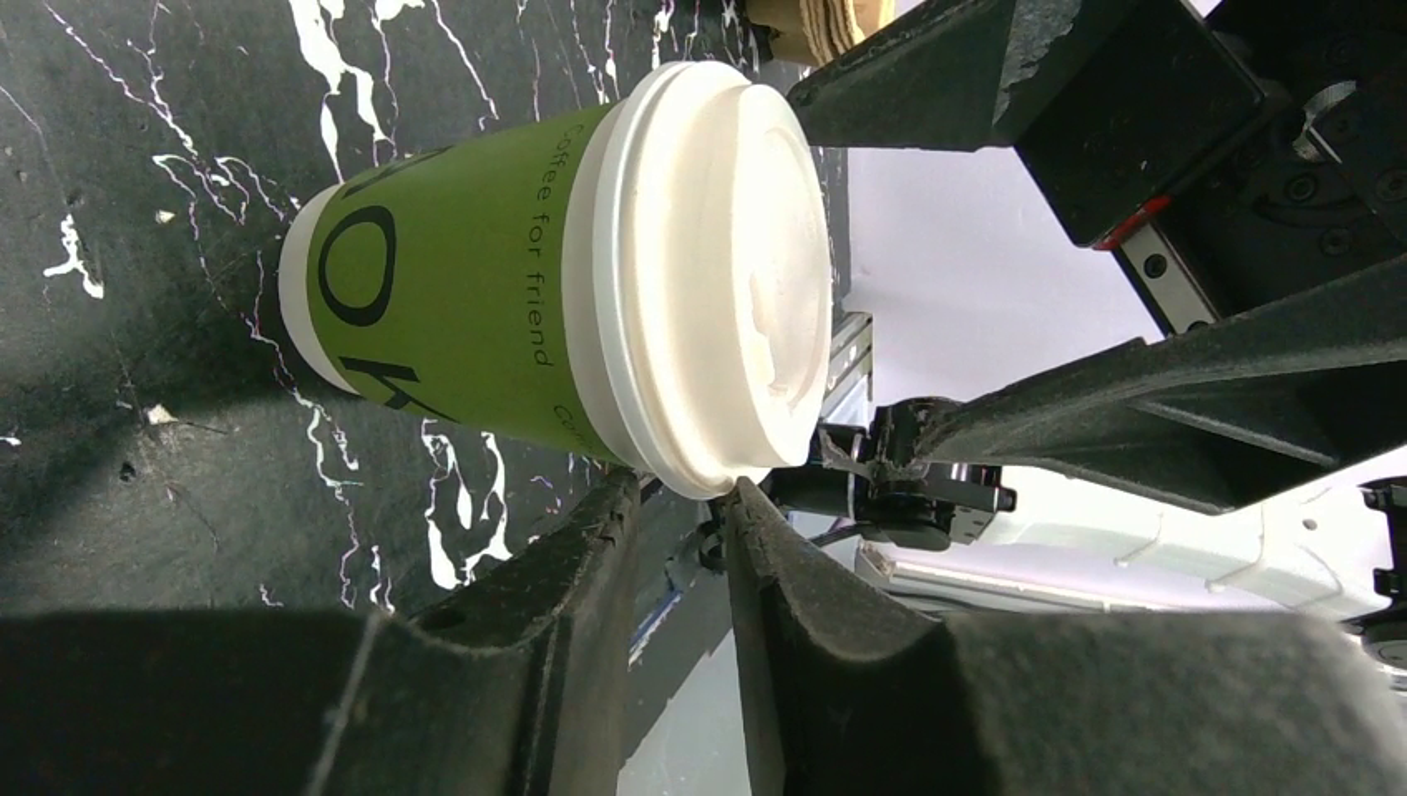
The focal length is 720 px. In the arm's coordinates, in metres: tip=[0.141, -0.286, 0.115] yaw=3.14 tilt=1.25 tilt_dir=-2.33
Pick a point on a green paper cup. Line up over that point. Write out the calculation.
Green paper cup: pixel (555, 286)
Going straight down, the gripper lands at: (334, 450)
Gap right in the image ≈ -0.027 m (measured in the arm's xy plane; from this camera angle, the point appears right of the landing spot)
Gap up in the image ≈ 0.041 m
Image right, in the arm's axes = (cos(yaw), sin(yaw)) = (cos(3.14), sin(3.14)) = (-1.000, 0.002)
Image up, in the arm's axes = (-sin(yaw), cos(yaw)) = (-0.002, -1.000)
Move = gap right × image right + gap up × image up = -0.027 × (-1.000, 0.002) + 0.041 × (-0.002, -1.000) = (0.027, -0.041) m
New position = tip + move = (0.141, -0.286) + (0.027, -0.041) = (0.168, -0.327) m
Length of the move = √(0.027² + (-0.041)²) = 0.049 m
Already lined up (within 0.02 m)? 0.049 ≥ 0.02, so no
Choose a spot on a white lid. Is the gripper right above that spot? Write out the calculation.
White lid: pixel (710, 211)
Going straight down, the gripper lands at: (334, 450)
Gap right in the image ≈ -0.019 m (measured in the arm's xy plane; from this camera angle, the point appears right of the landing spot)
Gap up in the image ≈ 0.053 m
Image right, in the arm's axes = (cos(yaw), sin(yaw)) = (cos(3.14), sin(3.14)) = (-1.000, 0.002)
Image up, in the arm's axes = (-sin(yaw), cos(yaw)) = (-0.002, -1.000)
Move = gap right × image right + gap up × image up = -0.019 × (-1.000, 0.002) + 0.053 × (-0.002, -1.000) = (0.019, -0.053) m
New position = tip + move = (0.141, -0.286) + (0.019, -0.053) = (0.160, -0.339) m
Length of the move = √(0.019² + (-0.053)²) = 0.056 m
Lined up (within 0.02 m)? 0.056 ≥ 0.02, so no
